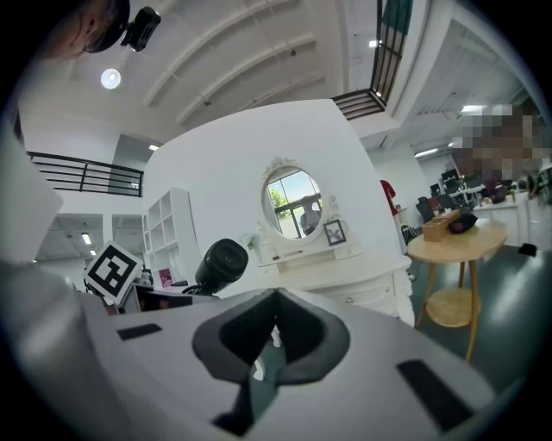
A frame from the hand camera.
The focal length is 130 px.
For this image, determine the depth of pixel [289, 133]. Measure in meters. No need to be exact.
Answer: 1.00
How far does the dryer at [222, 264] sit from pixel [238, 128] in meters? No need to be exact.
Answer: 1.54
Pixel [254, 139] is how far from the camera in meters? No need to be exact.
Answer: 1.13
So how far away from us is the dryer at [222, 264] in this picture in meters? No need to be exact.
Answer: 0.17
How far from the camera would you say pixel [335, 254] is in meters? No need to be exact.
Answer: 0.75
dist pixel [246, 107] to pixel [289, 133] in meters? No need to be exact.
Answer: 3.04
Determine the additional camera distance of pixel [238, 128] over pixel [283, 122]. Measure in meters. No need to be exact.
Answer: 0.19
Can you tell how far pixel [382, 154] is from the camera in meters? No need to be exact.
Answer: 2.60
